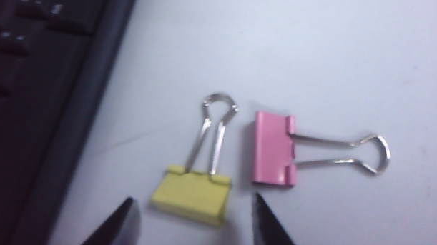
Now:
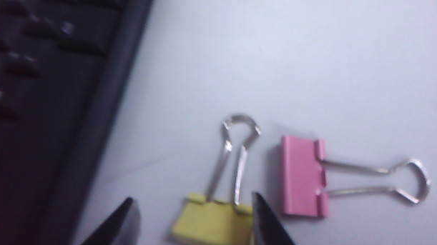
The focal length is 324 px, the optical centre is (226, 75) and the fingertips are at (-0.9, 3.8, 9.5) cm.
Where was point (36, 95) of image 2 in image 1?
[26, 72]
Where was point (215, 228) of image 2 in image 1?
[192, 196]
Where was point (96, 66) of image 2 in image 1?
[84, 46]
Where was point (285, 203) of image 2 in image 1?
[256, 172]
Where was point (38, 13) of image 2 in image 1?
out of view
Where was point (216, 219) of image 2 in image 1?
[193, 188]
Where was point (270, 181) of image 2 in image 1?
[244, 153]
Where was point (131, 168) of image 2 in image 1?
[117, 143]
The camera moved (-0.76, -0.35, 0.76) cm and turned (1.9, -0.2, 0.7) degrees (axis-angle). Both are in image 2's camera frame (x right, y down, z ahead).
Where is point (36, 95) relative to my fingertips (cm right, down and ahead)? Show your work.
Match in image 1: (26, 72)
Lens distortion: small
With the camera's turn undone = (26, 72) rotated by (-1.9, 0.2, -0.7) degrees = (28, 85)
Parallax in y = 85 - 95 = -10 px
Pixels from centre = 85 - 75 = 10 px
Depth = (focal length * move down - pixels from centre * move ahead) / parallax = (324 * (-0.35) - 10 * 0.76) / (-10) = (-113.4 - 7.6) / (-10) = -121 / (-10) = 12.1 cm
Right of the camera = (x - centre x) * depth / focal length = (36 - 226) * 12.1 / 324 = -7.1 cm
Down from the camera = (y - centre y) * depth / focal length = (95 - 75) * 12.1 / 324 = 0.7 cm
Offset = (right, down, depth) - fingertips = (-7.1, 0.7, 12.1) - (-0.9, 3.8, 9.5) = (-6.2, -3.1, 2.6) cm
Between the fingers? no
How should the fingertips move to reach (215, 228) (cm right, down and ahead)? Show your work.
Match in image 1: (192, 196)
Lens distortion: small
With the camera's turn undone = (192, 196) rotated by (-1.9, 0.2, -0.7) degrees = (194, 209)
Parallax in x = 194 - 215 = -21 px
Pixels from centre = 194 - 226 = -32 px
Depth = (focal length * move right - pixels from centre * move ahead) / parallax = (324 * (-0.76) - (-32) * 0.76) / (-21) = (-246.24 - (-24.32)) / (-21) = -221.92 / (-21) = 10.6 cm
Right of the camera = (x - centre x) * depth / focal length = (215 - 226) * 10.6 / 324 = -0.4 cm
Down from the camera = (y - centre y) * depth / focal length = (228 - 75) * 10.6 / 324 = 5.0 cm
Offset = (right, down, depth) - fingertips = (-0.4, 5.0, 10.6) - (-0.9, 3.8, 9.5) = (0.5, 1.2, 1.1) cm
Between the fingers? maybe
